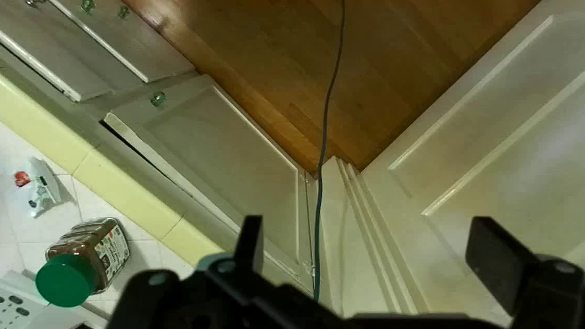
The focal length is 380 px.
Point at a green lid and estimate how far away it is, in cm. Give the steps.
Position in the image: (65, 280)
Opposite edges: (47, 300), (86, 260)
Size in pixels = √((86 − 47)² + (300 − 260)²) = 56 px
Physical size ≈ 6.6 cm
Distance = focal length × physical size ÷ size in pixels = 380 × 6.6 ÷ 56 = 44.8 cm
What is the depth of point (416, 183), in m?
1.08
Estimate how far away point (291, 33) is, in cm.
128.6
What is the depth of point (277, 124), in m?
1.40
